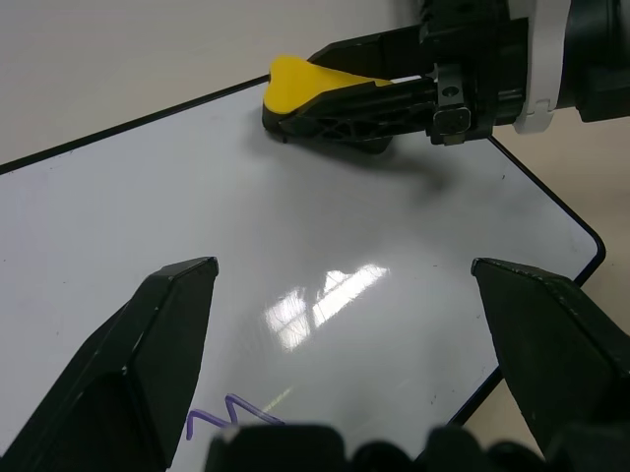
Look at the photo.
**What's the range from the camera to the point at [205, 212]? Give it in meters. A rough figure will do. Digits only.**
0.17

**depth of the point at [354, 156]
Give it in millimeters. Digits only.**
208

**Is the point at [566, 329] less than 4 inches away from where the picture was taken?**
Yes

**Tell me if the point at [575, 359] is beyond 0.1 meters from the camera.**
No

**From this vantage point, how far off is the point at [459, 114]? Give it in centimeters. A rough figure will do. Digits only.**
15

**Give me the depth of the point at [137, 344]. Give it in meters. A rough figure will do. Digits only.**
0.06

